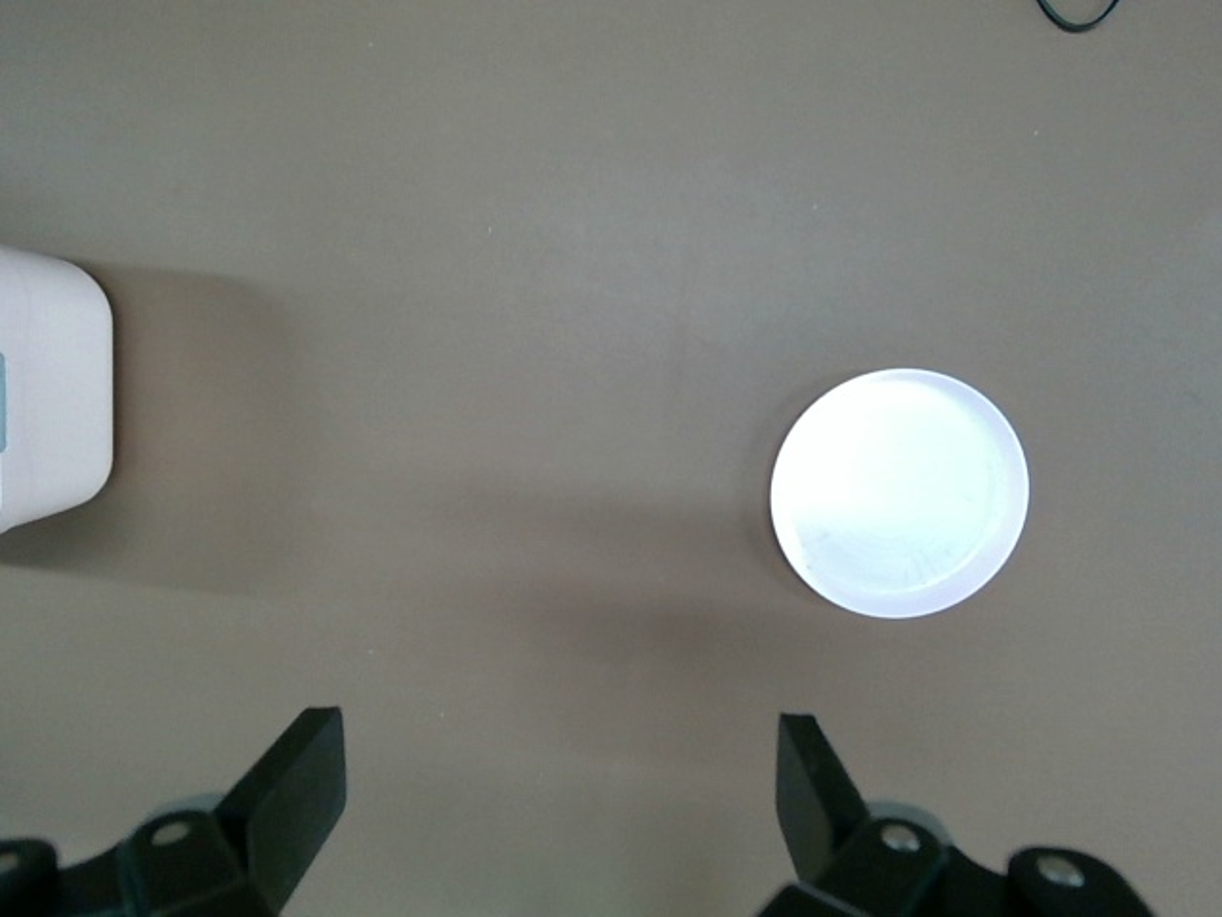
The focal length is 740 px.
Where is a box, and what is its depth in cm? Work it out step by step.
Position in the image: (48, 411)
Endpoints: (57, 258), (57, 512)
Apparent size = 512 − 258 = 254 px
Real size ≈ 18.7 cm
Distance = focal length × real size / apparent size = 740 × 18.7 / 254 = 54.5 cm
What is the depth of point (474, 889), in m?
0.63
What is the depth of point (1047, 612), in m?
0.56
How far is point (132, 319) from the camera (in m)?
0.58
